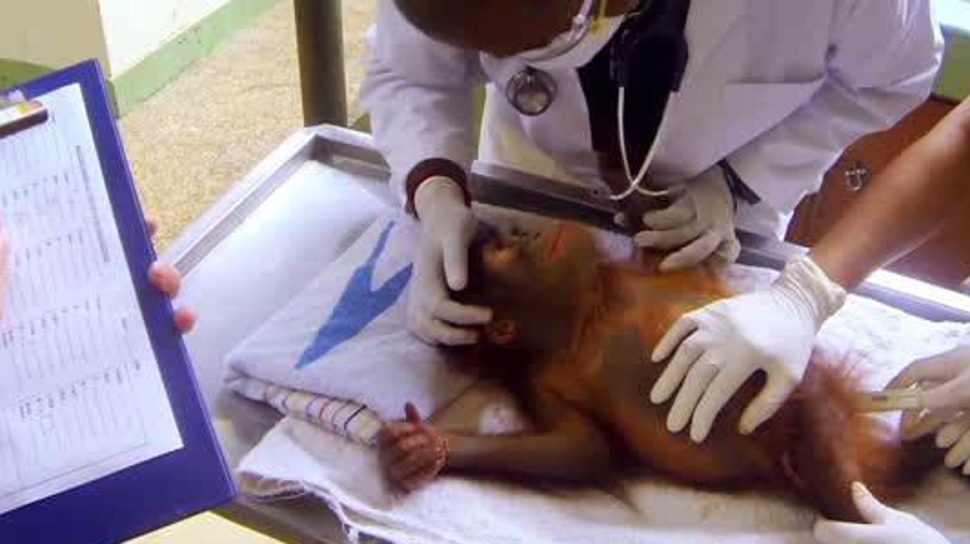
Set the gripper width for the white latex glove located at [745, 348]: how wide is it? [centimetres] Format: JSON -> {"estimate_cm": 11.7}
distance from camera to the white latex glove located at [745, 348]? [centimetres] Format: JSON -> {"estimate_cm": 141.2}
